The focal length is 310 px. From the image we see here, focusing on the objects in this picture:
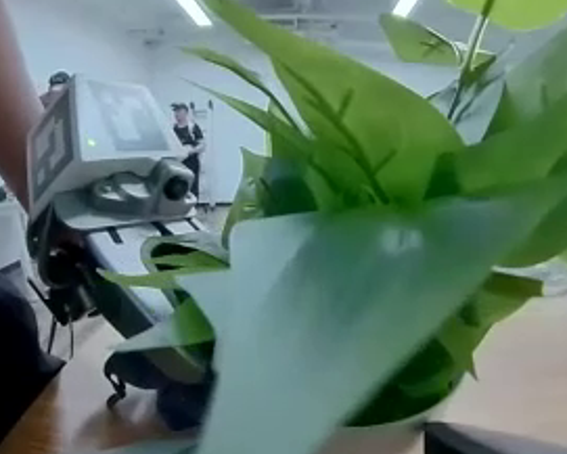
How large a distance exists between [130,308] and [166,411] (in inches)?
3.33

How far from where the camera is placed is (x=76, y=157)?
6.29 inches

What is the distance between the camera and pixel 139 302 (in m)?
0.157

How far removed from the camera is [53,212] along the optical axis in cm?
16.8

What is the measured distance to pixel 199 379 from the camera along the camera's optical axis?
0.509ft

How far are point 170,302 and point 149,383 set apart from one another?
6.1cm

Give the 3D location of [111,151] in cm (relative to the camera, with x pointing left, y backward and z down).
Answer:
(10.1, -17.8, -4.5)

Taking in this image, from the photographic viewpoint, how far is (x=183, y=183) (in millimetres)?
227

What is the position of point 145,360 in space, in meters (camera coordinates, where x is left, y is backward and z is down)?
(0.085, -0.174, 0.077)

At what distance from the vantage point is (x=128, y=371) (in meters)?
0.184

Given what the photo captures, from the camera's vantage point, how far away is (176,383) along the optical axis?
0.169 metres

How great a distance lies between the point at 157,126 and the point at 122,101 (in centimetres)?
3.2

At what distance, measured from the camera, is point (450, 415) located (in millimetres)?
216

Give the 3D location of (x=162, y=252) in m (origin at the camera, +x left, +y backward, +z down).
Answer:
(0.079, -0.201, 0.015)

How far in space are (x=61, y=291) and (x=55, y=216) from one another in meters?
0.073

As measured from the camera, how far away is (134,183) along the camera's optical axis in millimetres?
203

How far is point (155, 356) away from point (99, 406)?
0.166 meters
